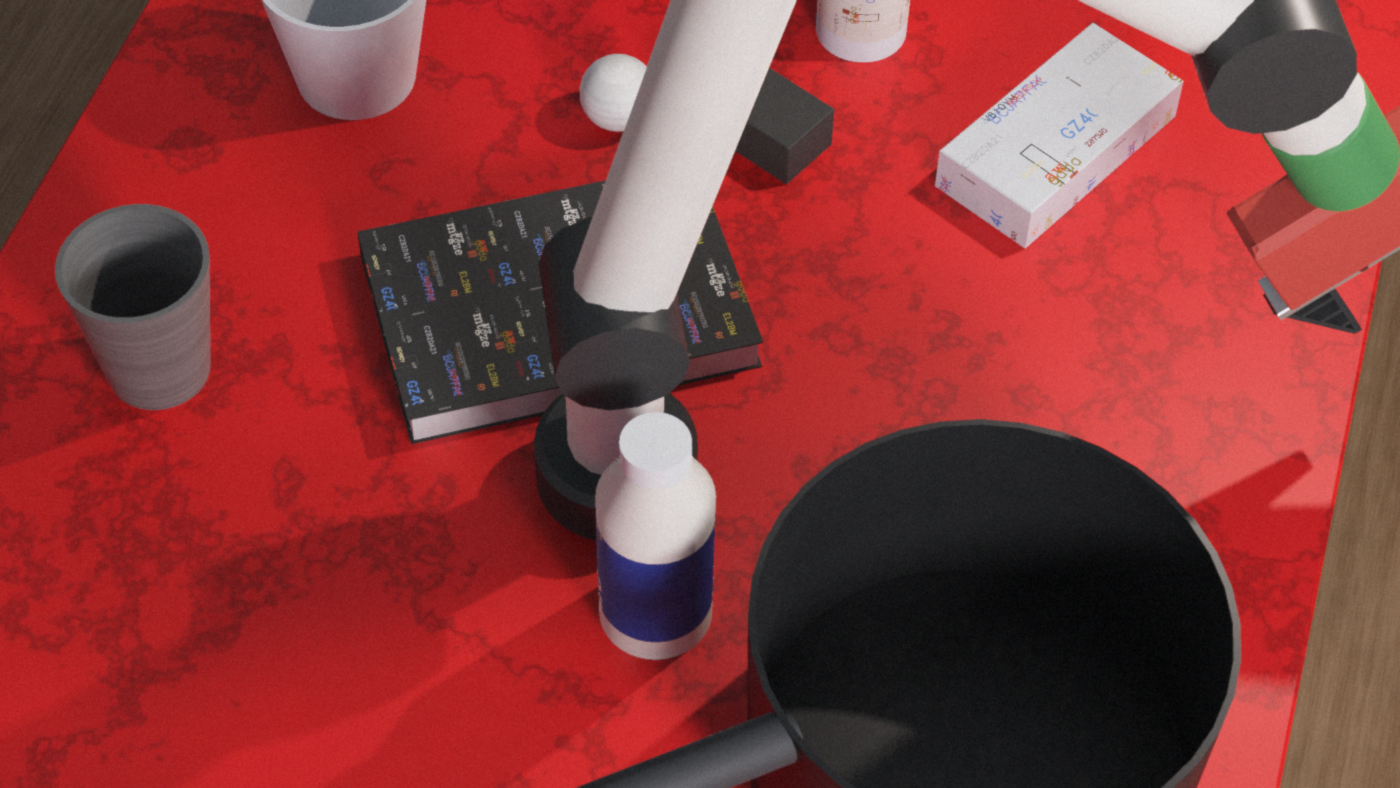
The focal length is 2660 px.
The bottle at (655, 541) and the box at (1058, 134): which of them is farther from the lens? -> The box is farther.
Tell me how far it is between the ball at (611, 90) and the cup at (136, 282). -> About 0.26 m apart.
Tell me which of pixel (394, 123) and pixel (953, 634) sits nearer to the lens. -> Pretty sure it's pixel (953, 634).
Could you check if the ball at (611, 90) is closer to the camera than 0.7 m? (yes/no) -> No.
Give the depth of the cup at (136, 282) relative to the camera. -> Close to 1.28 m.
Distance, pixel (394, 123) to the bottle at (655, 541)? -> Looks like 0.36 m.
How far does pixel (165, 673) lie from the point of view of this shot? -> About 1.19 m from the camera.
